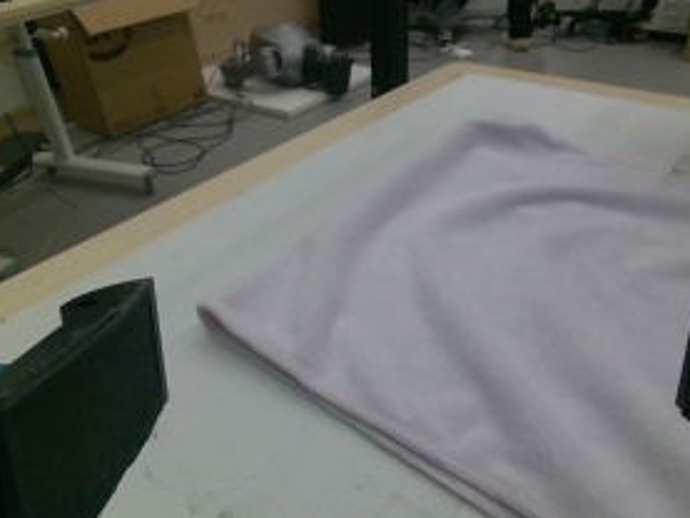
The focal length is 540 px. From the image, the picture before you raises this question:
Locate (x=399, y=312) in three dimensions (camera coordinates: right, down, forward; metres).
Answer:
(0.033, 0.032, 0.325)

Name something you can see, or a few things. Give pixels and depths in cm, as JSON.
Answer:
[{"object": "towel", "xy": [534, 310], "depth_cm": 31.8}]

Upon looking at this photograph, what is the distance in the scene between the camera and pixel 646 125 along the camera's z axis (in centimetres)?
53.9

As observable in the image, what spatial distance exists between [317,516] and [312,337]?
4.20 inches

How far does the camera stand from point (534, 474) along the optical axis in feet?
0.751

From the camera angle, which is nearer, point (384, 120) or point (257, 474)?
point (257, 474)

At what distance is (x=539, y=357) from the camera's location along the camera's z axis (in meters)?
0.285

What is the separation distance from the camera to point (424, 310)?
32.5 cm

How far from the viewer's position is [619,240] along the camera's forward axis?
1.216 feet

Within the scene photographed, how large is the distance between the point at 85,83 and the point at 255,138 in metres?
0.681

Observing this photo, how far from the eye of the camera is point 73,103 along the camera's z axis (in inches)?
89.53

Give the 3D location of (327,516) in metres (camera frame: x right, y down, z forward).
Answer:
(-0.007, 0.108, 0.223)

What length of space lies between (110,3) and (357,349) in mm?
2161

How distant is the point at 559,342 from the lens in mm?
294

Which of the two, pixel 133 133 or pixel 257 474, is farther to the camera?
pixel 133 133

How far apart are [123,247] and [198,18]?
8.524 ft

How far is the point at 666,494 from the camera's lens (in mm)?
217

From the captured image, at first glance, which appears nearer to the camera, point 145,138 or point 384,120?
point 384,120
